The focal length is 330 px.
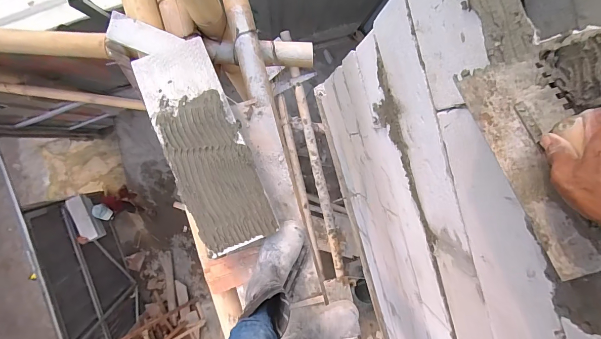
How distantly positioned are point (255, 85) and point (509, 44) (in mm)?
639

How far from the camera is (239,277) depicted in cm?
96.6

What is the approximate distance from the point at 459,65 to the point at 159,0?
2.689 ft

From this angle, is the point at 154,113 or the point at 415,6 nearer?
the point at 415,6

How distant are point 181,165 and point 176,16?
425 mm

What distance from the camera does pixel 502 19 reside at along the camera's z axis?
0.430m

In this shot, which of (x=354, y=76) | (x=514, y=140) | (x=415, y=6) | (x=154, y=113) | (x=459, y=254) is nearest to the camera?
(x=514, y=140)

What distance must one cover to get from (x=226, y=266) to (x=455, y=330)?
64.3 cm

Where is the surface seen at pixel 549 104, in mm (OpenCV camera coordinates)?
(301, -78, 410)

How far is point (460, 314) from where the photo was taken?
2.712 ft

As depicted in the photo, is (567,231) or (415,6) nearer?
(567,231)

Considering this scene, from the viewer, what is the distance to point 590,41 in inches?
14.87

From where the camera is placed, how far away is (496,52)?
17.24 inches

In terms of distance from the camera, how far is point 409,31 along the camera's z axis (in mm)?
641

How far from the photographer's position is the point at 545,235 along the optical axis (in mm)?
362

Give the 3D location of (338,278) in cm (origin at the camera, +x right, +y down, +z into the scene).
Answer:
(30.6, 89.6, 272.9)

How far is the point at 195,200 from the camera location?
858mm

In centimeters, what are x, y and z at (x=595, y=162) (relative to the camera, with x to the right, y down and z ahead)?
(25.0, -0.6, 28.8)

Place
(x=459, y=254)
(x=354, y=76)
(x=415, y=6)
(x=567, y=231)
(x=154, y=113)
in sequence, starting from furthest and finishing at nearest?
(x=354, y=76)
(x=154, y=113)
(x=459, y=254)
(x=415, y=6)
(x=567, y=231)

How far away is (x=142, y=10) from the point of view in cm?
89.7

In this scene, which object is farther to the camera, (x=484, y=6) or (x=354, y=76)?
(x=354, y=76)

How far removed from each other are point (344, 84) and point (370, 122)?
0.262 m

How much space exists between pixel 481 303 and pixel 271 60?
81.8cm
